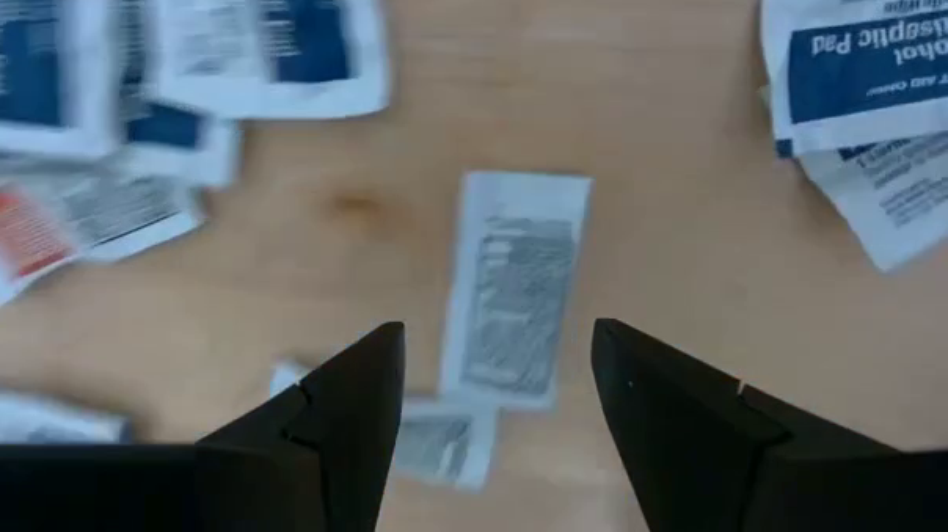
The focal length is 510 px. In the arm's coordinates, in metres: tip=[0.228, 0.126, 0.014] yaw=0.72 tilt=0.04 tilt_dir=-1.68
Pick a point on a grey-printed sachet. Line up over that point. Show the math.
Grey-printed sachet: pixel (512, 286)
Where the gripper would land: (491, 301)
Error right in the image ≈ 0.005 m
Error up in the image ≈ 0.005 m
Image right, in the arm's axes = (cos(yaw), sin(yaw)) = (cos(0.72), sin(0.72)) = (0.752, 0.659)
Image up, in the arm's axes = (-sin(yaw), cos(yaw)) = (-0.659, 0.752)
Move = error right × image right + error up × image up = 0.005 × (0.752, 0.659) + 0.005 × (-0.659, 0.752) = (0.000, 0.007) m
Target = tip + move = (0.228, 0.126) + (0.000, 0.007) = (0.228, 0.133) m
Distance to move = √(0.000² + 0.007²) = 0.007 m
Lined up before the move (within 0.02 m)? 0.007 < 0.02, so yes
